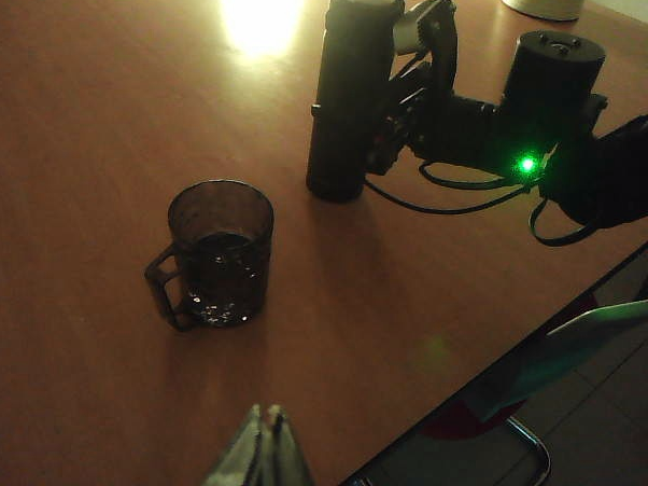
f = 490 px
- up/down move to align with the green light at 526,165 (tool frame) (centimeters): down 7
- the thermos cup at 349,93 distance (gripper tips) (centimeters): 37
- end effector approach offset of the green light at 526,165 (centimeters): 31
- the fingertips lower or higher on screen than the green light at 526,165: lower
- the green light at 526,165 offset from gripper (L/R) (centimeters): right 18
